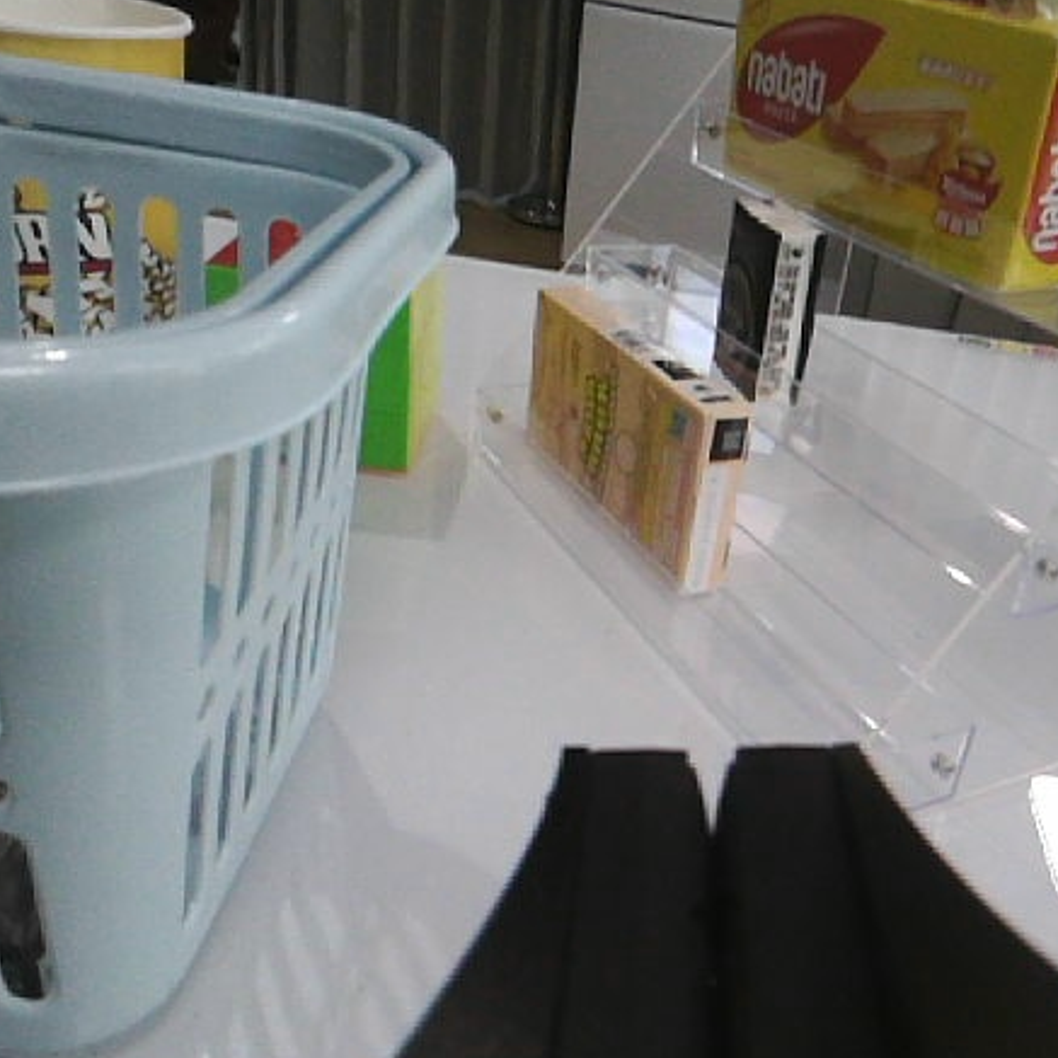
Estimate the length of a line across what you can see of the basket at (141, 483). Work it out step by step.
Real size: about 24.7 cm
Edge pixels: (188, 85), (188, 967)
Size in the image = 967 - 85 = 882 px
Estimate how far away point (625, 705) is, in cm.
43.2
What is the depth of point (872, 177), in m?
0.49
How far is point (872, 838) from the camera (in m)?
0.10
